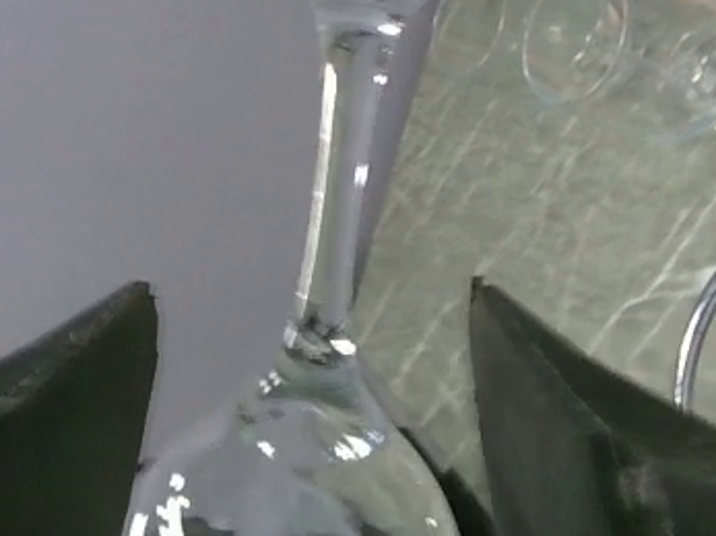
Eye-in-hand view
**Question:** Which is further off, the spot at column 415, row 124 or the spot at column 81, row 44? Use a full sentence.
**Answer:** Of the spot at column 415, row 124 and the spot at column 81, row 44, the one farther from the camera is the spot at column 415, row 124.

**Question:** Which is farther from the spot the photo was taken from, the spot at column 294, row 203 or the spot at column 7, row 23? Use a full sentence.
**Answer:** Between the spot at column 294, row 203 and the spot at column 7, row 23, the object deeper in the scene is the spot at column 294, row 203.

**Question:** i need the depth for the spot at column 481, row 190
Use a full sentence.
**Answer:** The spot at column 481, row 190 lies at roughly 715 millimetres from the camera.

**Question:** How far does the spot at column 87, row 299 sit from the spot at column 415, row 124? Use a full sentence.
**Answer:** The spot at column 415, row 124 and the spot at column 87, row 299 are 374 millimetres apart.

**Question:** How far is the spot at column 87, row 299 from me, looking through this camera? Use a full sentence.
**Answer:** The spot at column 87, row 299 sits 811 millimetres from the camera.

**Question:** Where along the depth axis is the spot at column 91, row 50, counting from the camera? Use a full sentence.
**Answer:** From the lens, the spot at column 91, row 50 is about 709 millimetres away.

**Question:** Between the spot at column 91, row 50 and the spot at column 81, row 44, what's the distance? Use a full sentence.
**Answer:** Measured point to point, the spot at column 91, row 50 and the spot at column 81, row 44 are 10 millimetres apart.

